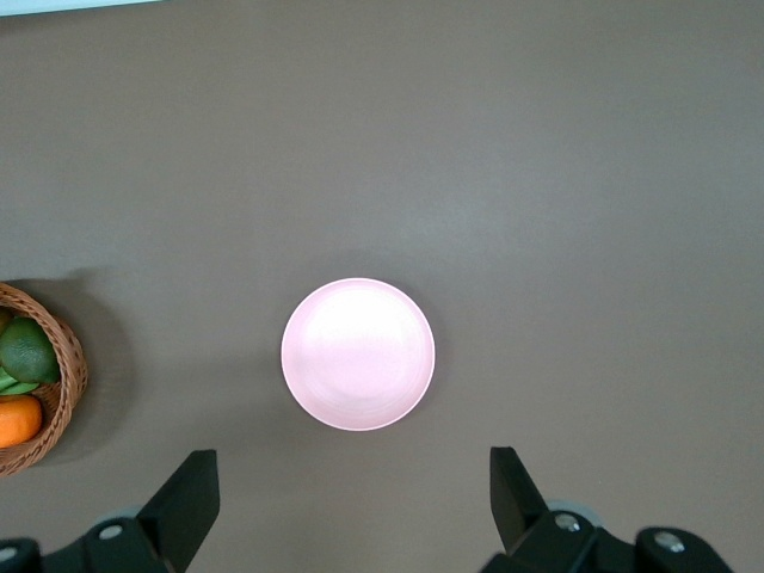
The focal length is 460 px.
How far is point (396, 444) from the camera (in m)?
0.62
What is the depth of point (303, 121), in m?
0.61
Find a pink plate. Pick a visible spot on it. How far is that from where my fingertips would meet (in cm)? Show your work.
Where the fingertips would meet: pixel (354, 456), depth ≈ 16.4 cm
Pink plate: pixel (359, 352), depth ≈ 60.9 cm
Ahead = object depth - fingertip depth = 60.9 - 16.4 = 44.5 cm
Right of the fingertips ≈ -2.2 cm
Down from the fingertips ≈ 2.5 cm
Straight-line distance = sqrt(ahead^2 + right^2 + down^2) = sqrt(44.5^2 + (-2.2)^2 + 2.5^2) = 44.6 cm
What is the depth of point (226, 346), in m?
0.62
